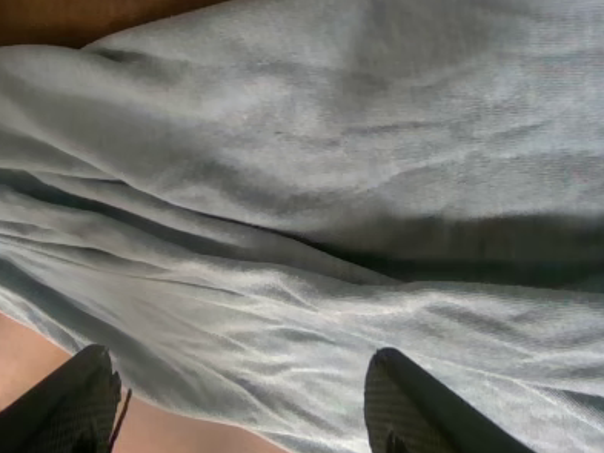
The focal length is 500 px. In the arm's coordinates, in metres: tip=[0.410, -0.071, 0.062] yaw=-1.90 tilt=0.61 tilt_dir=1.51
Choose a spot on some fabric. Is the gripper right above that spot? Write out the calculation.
Fabric: at (392, 157)
Spot straight below the gripper: (378, 199)
Offset right in the image ≈ 0.001 m
Offset up in the image ≈ 0.015 m
Image right, in the arm's axes = (cos(yaw), sin(yaw)) = (cos(-1.90), sin(-1.90)) = (-0.323, -0.946)
Image up, in the arm's axes = (-sin(yaw), cos(yaw)) = (0.946, -0.323)
Move = offset right · image right + offset up · image up = 0.001 · (-0.323, -0.946) + 0.015 · (0.946, -0.323) = (0.014, -0.006) m
Target = tip + move = (0.410, -0.071) + (0.014, -0.006) = (0.424, -0.077) m
Length of the move = √(0.014² + (-0.006)²) = 0.015 m
Lined up (within 0.02 m)? 0.015 < 0.02, so yes
